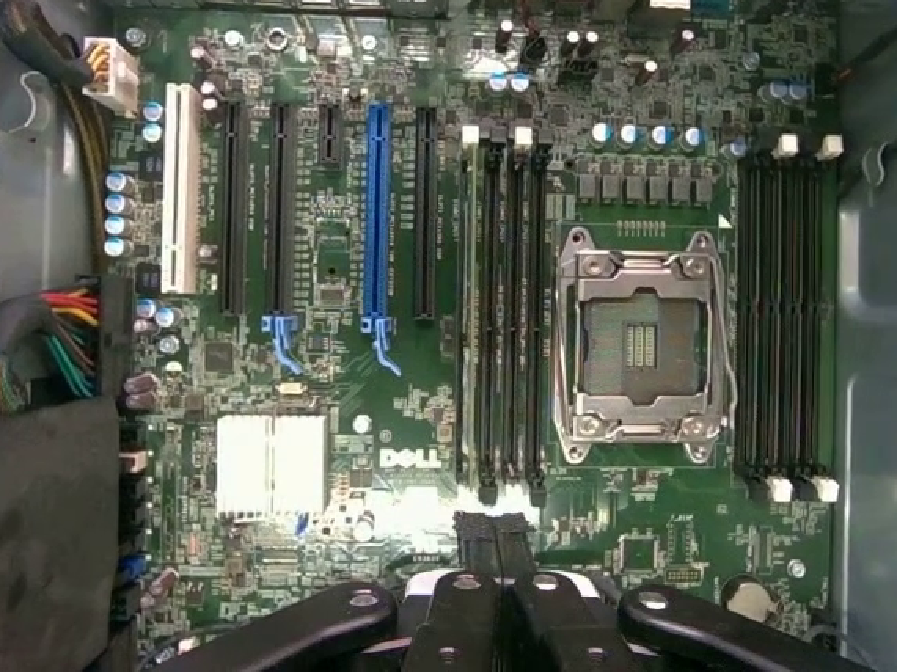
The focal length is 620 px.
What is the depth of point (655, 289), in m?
0.27
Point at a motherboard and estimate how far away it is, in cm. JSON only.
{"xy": [483, 259], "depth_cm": 27.2}
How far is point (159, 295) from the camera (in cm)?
26.6
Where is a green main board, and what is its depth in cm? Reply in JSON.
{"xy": [640, 514], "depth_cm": 27.6}
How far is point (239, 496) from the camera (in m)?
0.26
